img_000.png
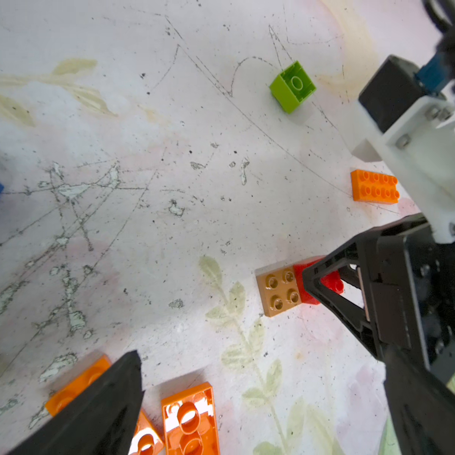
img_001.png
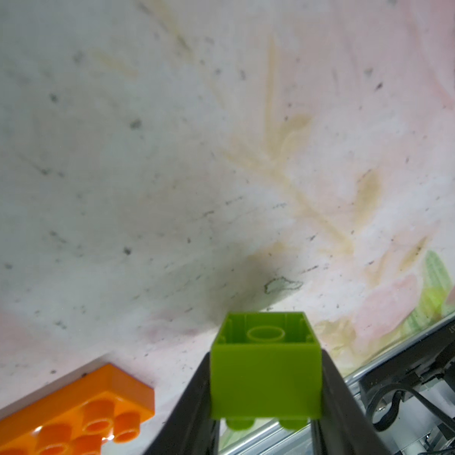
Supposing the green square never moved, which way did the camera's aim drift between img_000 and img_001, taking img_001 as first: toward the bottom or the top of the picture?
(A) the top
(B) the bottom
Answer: B
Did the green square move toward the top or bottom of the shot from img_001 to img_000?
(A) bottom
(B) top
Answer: B
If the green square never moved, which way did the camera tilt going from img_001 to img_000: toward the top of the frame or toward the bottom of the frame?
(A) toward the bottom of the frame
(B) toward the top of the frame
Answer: A
